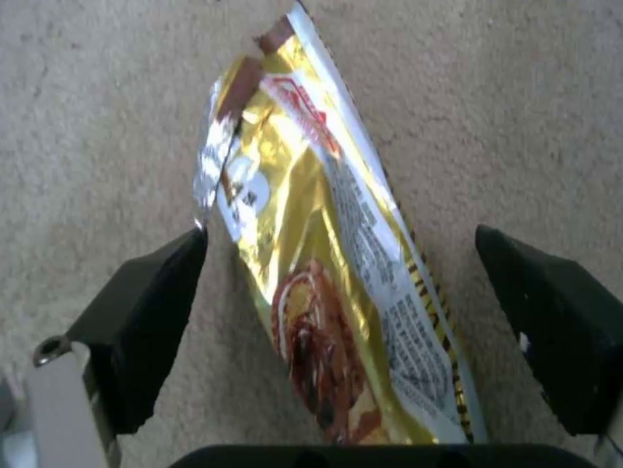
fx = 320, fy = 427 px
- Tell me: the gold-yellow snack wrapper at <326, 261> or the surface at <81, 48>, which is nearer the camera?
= gold-yellow snack wrapper at <326, 261>
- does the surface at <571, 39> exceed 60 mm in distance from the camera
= Yep.
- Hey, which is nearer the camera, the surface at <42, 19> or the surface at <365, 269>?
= surface at <365, 269>
